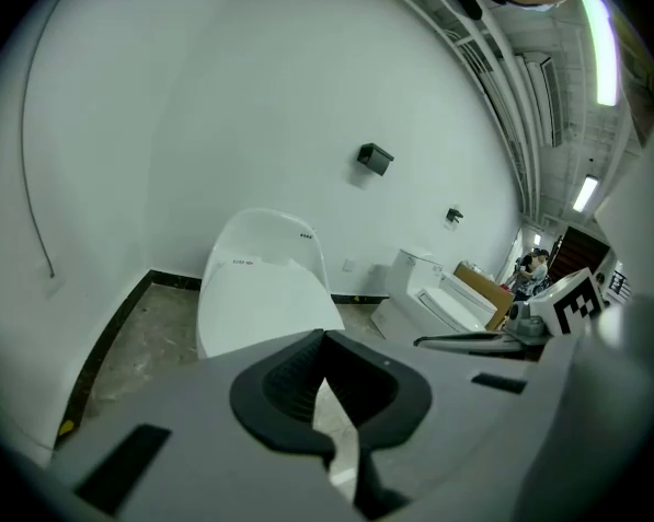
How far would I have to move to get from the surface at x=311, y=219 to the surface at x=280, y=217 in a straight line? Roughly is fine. Approximately 35 cm.
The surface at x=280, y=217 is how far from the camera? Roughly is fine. Approximately 59 cm.
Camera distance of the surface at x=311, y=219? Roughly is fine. Approximately 93 cm.
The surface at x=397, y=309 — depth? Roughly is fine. Approximately 111 cm.
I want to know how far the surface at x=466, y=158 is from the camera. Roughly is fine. Approximately 117 cm.
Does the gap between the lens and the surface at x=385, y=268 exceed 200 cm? No.
